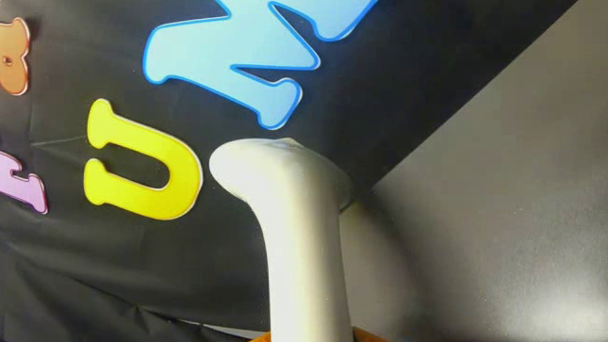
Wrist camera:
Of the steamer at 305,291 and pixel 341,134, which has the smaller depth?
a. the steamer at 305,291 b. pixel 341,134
a
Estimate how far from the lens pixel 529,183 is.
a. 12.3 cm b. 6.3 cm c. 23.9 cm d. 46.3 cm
a
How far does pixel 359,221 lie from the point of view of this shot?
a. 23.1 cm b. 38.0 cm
a
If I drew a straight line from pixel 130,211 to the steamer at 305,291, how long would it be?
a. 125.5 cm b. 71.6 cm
b
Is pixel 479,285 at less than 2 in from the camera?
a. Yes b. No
b
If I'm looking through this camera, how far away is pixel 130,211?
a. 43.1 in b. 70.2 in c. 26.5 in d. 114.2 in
c
